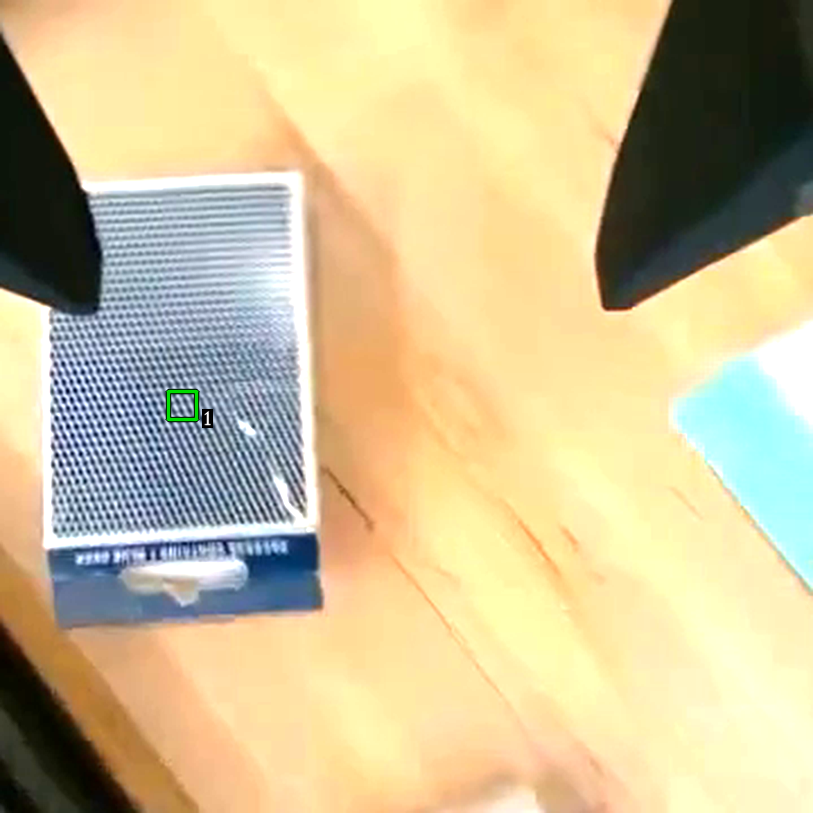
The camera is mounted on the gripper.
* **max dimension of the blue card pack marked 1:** 107 mm.
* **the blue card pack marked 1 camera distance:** 172 mm.
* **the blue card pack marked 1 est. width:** 62 mm.
